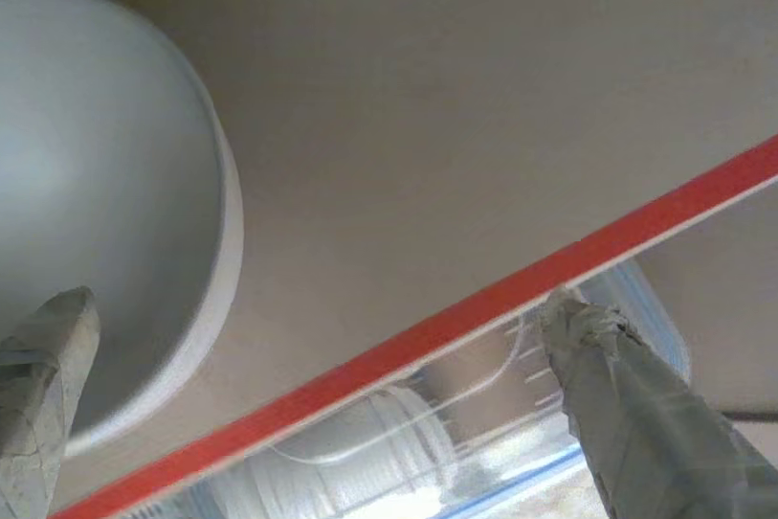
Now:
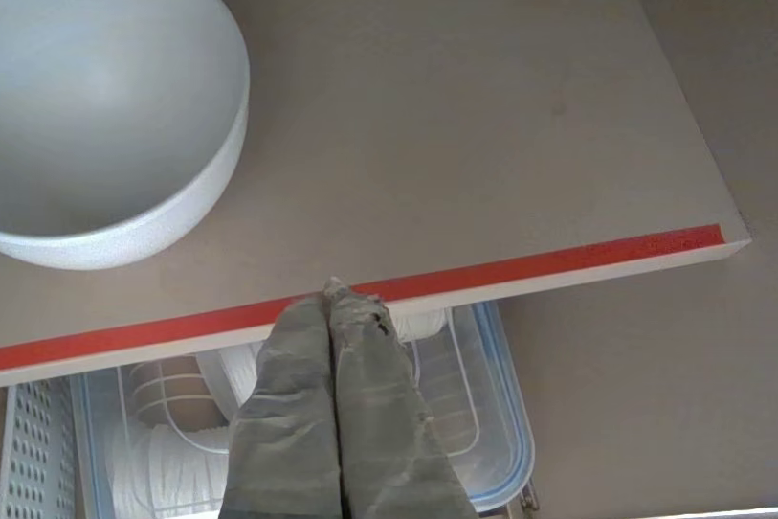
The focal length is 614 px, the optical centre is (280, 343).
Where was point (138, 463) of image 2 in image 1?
[247, 492]
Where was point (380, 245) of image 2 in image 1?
[464, 244]
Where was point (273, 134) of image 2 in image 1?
[276, 139]
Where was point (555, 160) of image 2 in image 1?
[675, 34]
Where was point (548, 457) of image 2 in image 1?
[699, 342]
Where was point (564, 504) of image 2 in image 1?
[731, 390]
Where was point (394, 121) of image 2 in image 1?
[429, 60]
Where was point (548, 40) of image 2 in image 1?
out of view
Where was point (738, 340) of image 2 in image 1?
out of view
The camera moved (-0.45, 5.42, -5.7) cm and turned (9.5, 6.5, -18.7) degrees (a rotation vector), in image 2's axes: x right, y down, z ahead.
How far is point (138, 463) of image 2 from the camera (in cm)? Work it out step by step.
Match in image 1: (247, 492)
Lens distortion: small
With the camera's turn undone = (247, 492) rotated by (-9.5, -6.5, 18.7) degrees = (107, 575)
Shift in y = 575 − 463 = 112 px
Pixels from centre = 575 − 343 = 232 px
Depth = (focal length × move down − pixels from centre × move ahead) / shift = (614 × 5.42 − 232 × (-5.7)) / 112 = (3327.88 − (-1322.4)) / 112 = 4650.28 / 112 = 41.5 cm
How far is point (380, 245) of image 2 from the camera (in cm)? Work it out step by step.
Match in image 1: (464, 244)
Lens distortion: small
With the camera's turn undone = (464, 244) rotated by (-9.5, -6.5, 18.7) degrees = (395, 397)
Shift in y = 397 − 245 = 152 px
Pixels from centre = 397 − 343 = 54 px
Depth = (focal length × move down − pixels from centre × move ahead) / shift = (614 × 5.42 − 54 × (-5.7)) / 152 = (3327.88 − (-307.8)) / 152 = 3635.68 / 152 = 23.9 cm
